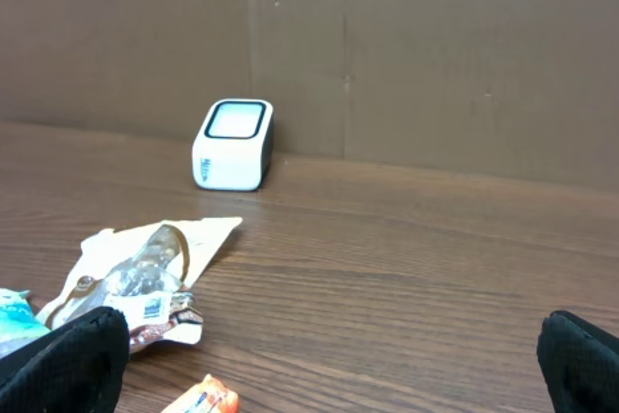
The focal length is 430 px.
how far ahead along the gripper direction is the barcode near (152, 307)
Around 16.9 cm forward.
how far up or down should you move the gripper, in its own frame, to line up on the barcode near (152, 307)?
Move the gripper 14.7 cm down.
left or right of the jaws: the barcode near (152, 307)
Confirmed: left.
